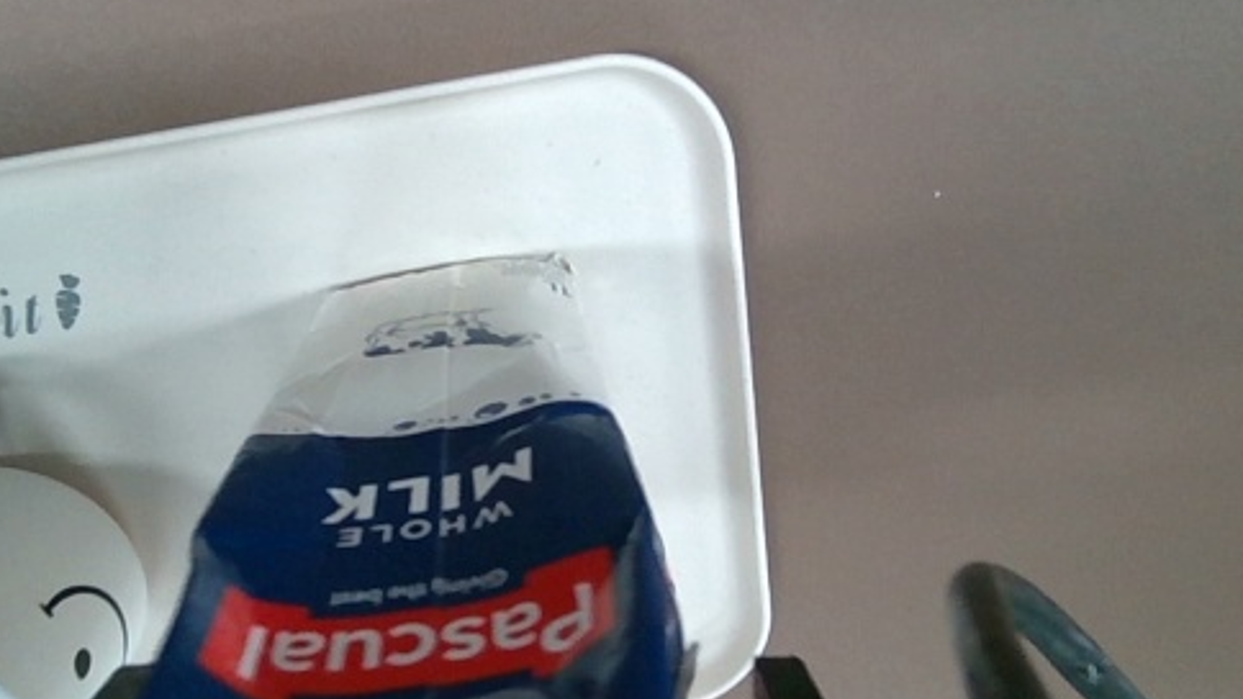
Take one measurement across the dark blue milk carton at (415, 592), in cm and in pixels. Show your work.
True span: about 6.5 cm
Opposite edges: (188, 592), (671, 592)
Span in pixels = 671 - 188 = 483 px
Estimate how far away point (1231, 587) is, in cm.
34.8
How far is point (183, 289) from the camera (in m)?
0.285
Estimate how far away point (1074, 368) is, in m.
0.314
